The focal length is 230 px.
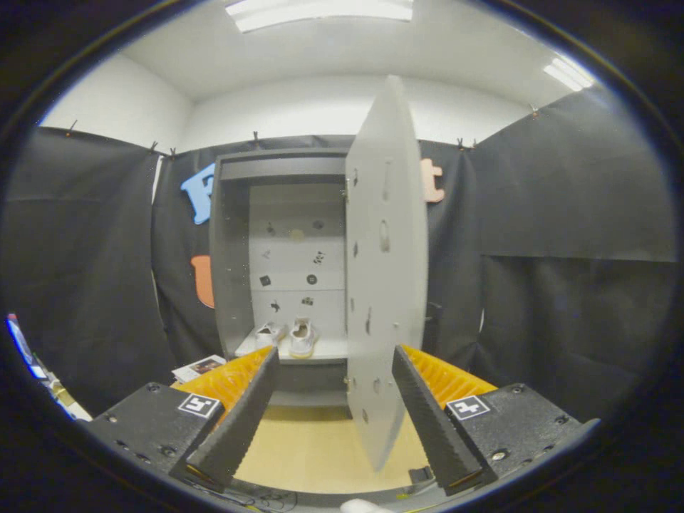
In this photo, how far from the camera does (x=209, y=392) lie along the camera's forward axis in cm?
7.6

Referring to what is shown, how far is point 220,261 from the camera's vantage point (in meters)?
0.511

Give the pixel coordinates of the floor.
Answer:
[313, 446]

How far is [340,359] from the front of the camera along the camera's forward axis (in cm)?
58.4

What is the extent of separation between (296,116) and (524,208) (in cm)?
136.5

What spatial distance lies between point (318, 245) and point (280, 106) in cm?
116.2

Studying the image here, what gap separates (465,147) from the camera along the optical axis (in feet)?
3.504

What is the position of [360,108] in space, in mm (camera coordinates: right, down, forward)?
(124, -1071, 1152)

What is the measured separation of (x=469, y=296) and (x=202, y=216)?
1412 millimetres

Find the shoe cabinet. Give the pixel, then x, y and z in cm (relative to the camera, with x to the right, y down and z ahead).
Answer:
(278,263), at (-22.0, 2.7, 77.3)

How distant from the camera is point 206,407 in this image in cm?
5.8

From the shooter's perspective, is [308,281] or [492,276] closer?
[308,281]

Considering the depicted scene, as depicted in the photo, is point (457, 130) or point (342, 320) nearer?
point (342, 320)

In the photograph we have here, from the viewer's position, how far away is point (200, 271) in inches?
37.45

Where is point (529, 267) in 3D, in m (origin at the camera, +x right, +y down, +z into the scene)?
(0.839, 0.052, 0.765)

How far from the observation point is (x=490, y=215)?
3.204 feet

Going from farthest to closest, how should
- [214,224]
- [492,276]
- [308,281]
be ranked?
[492,276] → [308,281] → [214,224]

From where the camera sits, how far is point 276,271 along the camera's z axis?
77.0cm

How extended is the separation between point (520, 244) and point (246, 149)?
4.727 feet
